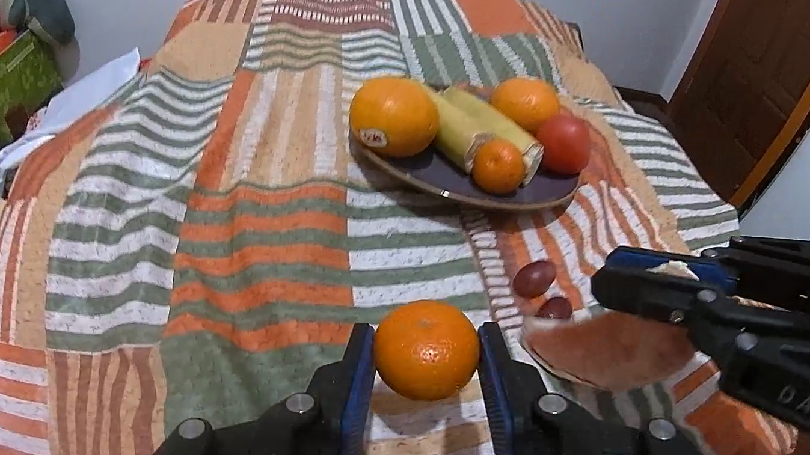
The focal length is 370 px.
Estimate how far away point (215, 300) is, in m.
0.179
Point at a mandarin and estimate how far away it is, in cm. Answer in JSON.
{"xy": [426, 350], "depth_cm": 10.3}
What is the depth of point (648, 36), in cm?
151.3
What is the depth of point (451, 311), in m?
0.115
